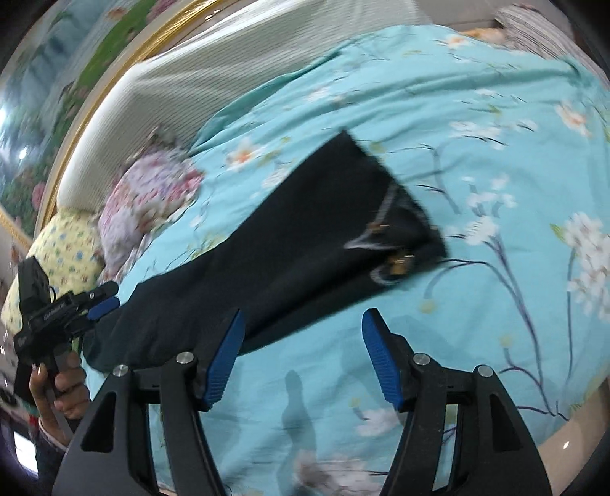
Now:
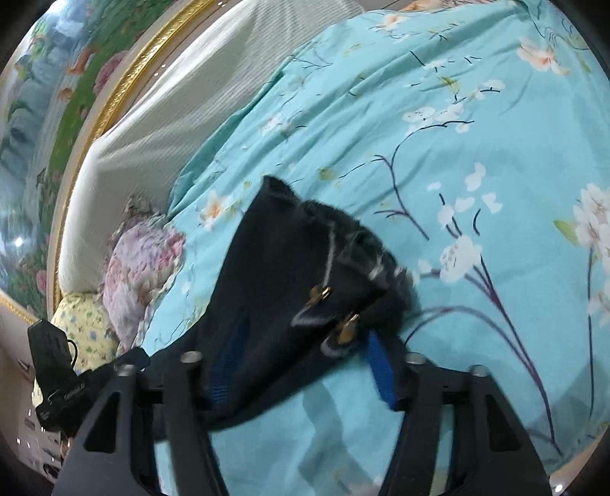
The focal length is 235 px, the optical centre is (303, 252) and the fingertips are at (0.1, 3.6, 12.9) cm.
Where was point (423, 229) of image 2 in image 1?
[456, 205]
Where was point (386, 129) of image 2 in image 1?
[433, 128]
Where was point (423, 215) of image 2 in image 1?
[457, 196]
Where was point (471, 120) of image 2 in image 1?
[506, 144]
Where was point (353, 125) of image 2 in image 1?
[405, 116]
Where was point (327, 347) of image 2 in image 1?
[378, 275]
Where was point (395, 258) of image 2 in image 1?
[431, 220]
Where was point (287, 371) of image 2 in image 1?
[332, 291]
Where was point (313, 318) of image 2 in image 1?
[371, 244]
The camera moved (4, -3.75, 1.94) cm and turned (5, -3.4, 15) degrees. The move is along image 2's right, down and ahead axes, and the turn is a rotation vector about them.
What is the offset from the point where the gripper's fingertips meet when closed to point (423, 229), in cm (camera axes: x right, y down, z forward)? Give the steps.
Same point in image 1: (456, 205)
Lens distortion: too large to triangulate
Depth by eye ~ 11.8 cm
Right of the camera ~ 6.7 cm
Down from the camera ~ -1.3 cm
Offset = (right, down, depth) - fingertips = (6.7, -1.3, 11.8) - (0.1, 3.6, 12.9) = (6.6, -4.9, -1.1) cm
Is that point where the fingertips would close? no
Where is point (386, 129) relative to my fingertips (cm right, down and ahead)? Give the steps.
Same point in image 1: (433, 128)
Lens distortion: too large to triangulate
Depth by eye ~ 17.2 cm
Right of the camera ~ 7.1 cm
Down from the camera ~ -10.4 cm
Offset = (right, down, depth) - fingertips = (7.1, -10.4, 17.2) - (0.1, 3.6, 12.9) = (7.0, -14.0, 4.3) cm
Is that point where the fingertips would close? no
